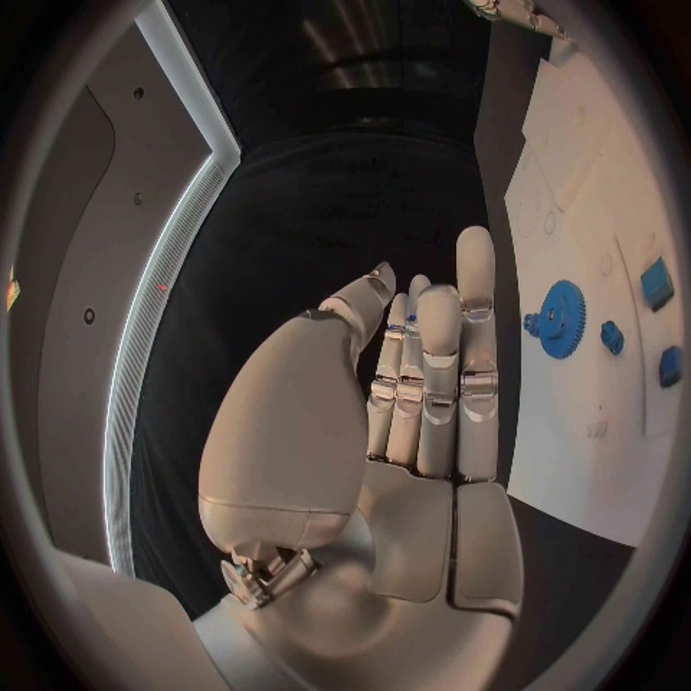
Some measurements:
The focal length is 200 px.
[request] How far is the spot at 246,210 from me, looking through this camera? Answer in a sentence.
[reply] It's about 0.950 m away.
[request] Depth to the spot at 344,154, please. Tell me briefly.
[reply] About 0.871 m from the camera.
[request] Which is more close to camera, the spot at 493,216 or the spot at 259,184? Answer in a sentence.
[reply] The spot at 493,216 is closer to the camera.
[request] How much farther than the spot at 279,251 is the spot at 205,183 from the camera? Tell me briefly.
[reply] by 0.243 m
[request] depth from camera for the spot at 219,209
Tell me briefly.
[reply] 1.056 m.
[request] How far apart, point to point, are the spot at 493,216 and the spot at 344,154? Answer in a sentence.
[reply] The distance is about 0.896 m.
